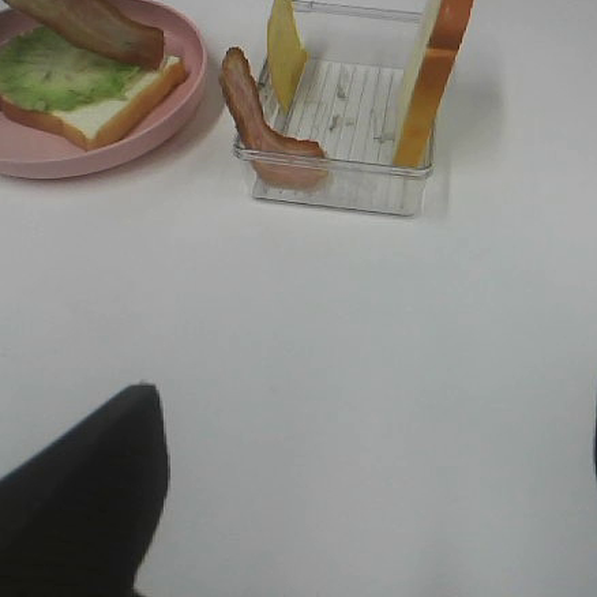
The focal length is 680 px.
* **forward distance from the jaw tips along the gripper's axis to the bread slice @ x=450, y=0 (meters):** 0.341
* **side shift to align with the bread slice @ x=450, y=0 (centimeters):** right: 5.6
